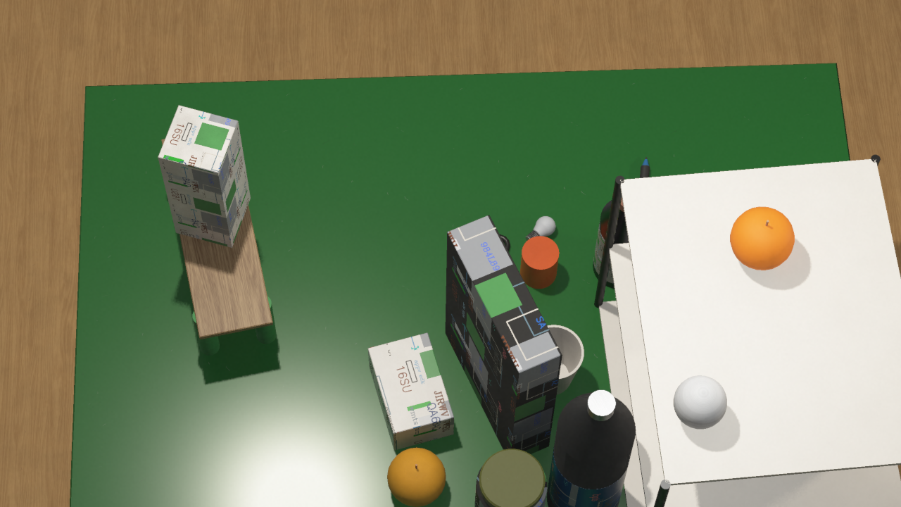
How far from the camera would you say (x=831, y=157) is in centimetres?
280.7

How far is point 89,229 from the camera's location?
9.024 ft

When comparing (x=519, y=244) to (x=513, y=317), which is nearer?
(x=513, y=317)

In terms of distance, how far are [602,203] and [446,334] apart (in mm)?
277

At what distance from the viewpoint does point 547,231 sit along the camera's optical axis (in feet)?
8.969

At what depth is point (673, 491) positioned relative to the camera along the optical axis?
2.423 meters

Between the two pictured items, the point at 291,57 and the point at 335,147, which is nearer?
the point at 335,147

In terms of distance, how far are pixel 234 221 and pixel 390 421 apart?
309mm

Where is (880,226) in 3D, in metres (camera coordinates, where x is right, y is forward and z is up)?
(0.480, 2.385, 0.030)

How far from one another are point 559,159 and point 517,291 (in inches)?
17.29

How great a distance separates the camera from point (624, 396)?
2652 millimetres

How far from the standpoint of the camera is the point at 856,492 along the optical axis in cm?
242.4

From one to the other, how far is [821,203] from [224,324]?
0.731m

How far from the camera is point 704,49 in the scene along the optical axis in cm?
359.2

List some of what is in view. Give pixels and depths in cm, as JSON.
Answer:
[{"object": "bottle", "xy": [590, 452], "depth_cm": 236.0}, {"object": "bulb", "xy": [543, 227], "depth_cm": 273.2}]

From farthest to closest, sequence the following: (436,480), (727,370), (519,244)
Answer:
(519,244), (436,480), (727,370)

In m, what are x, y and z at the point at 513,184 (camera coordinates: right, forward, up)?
(0.082, 2.785, 0.090)

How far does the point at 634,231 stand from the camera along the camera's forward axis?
93.66 inches
